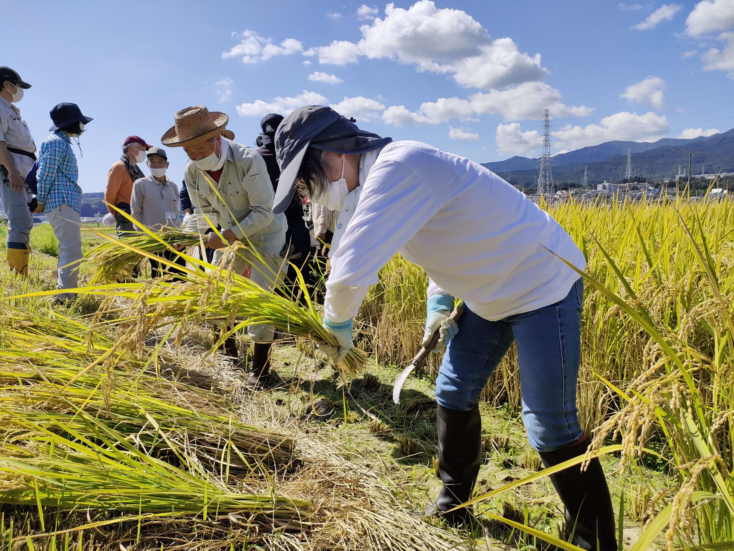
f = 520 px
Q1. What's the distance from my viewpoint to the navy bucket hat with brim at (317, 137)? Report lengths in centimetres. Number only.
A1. 142.2

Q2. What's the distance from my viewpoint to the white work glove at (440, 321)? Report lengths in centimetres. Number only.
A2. 163.6

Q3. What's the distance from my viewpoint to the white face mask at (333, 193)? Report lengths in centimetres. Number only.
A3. 147.8

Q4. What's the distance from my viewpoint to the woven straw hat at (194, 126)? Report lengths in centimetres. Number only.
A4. 248.5

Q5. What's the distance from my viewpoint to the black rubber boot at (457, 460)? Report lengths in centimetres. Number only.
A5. 158.8

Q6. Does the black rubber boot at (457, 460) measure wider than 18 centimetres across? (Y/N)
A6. N.

